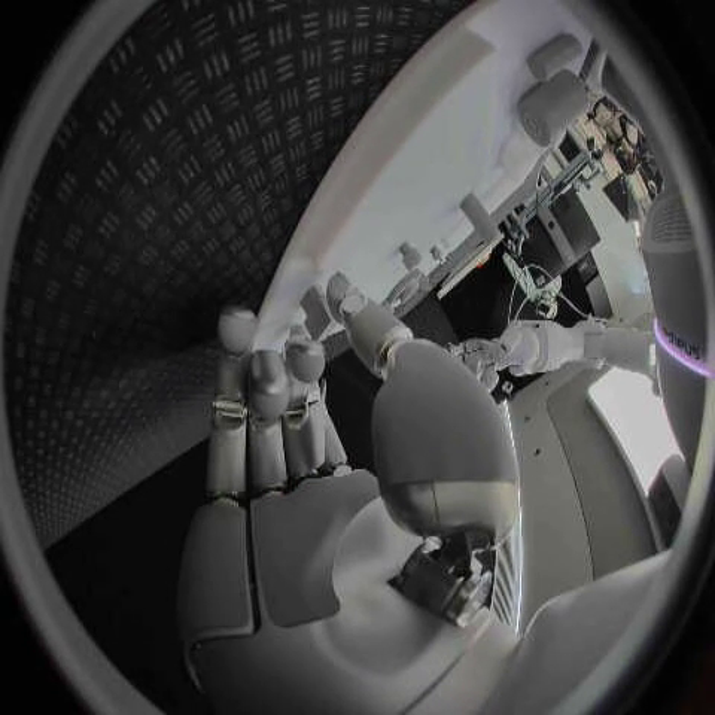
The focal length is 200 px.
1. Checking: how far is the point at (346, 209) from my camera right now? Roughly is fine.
About 3 inches from the camera.
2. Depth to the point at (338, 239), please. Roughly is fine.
Its depth is about 3 inches.
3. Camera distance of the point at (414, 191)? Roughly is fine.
3 inches.
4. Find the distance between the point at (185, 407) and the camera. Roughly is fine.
About 5 inches.
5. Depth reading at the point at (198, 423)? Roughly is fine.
Roughly 7 inches from the viewpoint.
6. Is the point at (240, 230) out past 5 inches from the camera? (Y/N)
N
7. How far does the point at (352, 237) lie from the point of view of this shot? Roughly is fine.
I'd say 3 inches.
